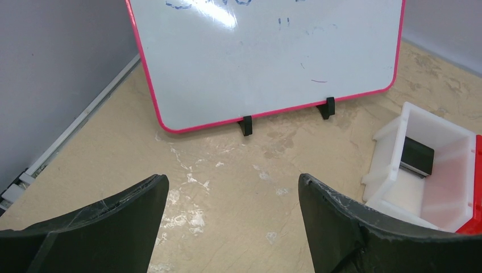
Question: Which border of the frame, left or right, lies nearest the white bin at (429, 201)?
Answer: Right.

Question: To lose sight of the white bin at (429, 201) as quickly as possible by panning, which way should the camera go, left or right?
Answer: Left.

